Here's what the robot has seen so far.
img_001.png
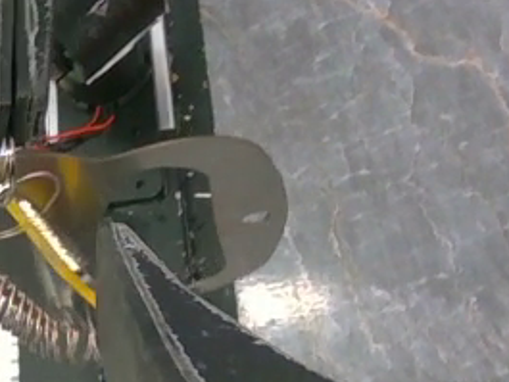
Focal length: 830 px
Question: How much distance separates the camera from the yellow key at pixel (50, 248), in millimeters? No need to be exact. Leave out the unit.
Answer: 149

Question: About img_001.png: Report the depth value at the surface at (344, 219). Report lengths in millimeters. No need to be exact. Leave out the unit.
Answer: 552

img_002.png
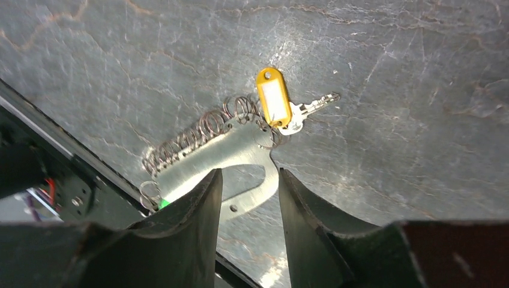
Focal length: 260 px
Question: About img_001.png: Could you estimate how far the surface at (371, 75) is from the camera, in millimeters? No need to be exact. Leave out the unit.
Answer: 586

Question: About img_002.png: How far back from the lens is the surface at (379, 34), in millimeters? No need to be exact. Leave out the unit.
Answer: 170

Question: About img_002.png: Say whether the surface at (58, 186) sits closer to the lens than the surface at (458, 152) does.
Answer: no

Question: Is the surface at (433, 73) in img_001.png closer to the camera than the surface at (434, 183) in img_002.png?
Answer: no

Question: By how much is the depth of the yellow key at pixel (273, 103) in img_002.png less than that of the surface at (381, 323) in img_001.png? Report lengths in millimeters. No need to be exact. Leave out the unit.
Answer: 320

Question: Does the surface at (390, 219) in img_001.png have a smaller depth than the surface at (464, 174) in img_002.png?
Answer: no

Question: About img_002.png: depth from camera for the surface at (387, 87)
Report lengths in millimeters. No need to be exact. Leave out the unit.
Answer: 178

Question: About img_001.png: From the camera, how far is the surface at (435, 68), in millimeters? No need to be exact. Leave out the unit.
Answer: 586

